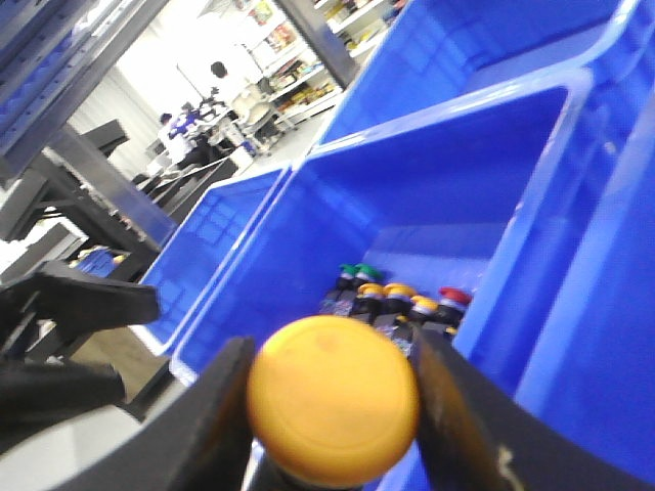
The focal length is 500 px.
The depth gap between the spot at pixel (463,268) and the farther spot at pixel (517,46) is 20.6 centimeters.
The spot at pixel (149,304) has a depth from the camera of 27.5 centimeters.
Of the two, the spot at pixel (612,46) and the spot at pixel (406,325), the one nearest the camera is the spot at pixel (612,46).
